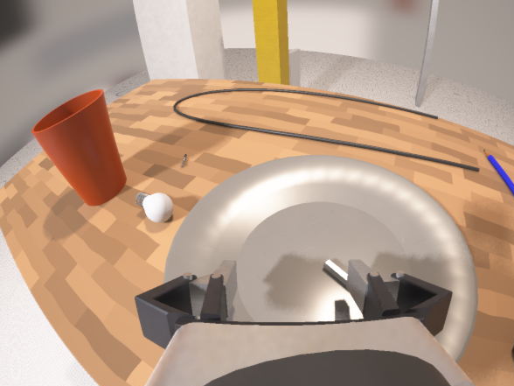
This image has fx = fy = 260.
how to center the jaws on the cup? left or right, up or down, how much
Use cm.

Correction is 19.9cm left and 9.3cm up.

Where is the plate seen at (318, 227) left-right relative to the gripper fingers, and how far, in cm?

That's 2.5cm right.

The pencil closer than 20cm to the fingertips? (yes/no)

No.

What horizontal-and-vertical displacement aligns the gripper with the bulb, in cm?

It needs 11.7cm left and 3.4cm up.

Between point (265, 119) and point (340, 263), which lies closer to the gripper fingers?

Point (340, 263) is the closer one.

To center point (240, 111) on the gripper's axis, what sideways and vertical motion is required, in cm?

6.7cm left and 15.7cm up to line up with point (240, 111).

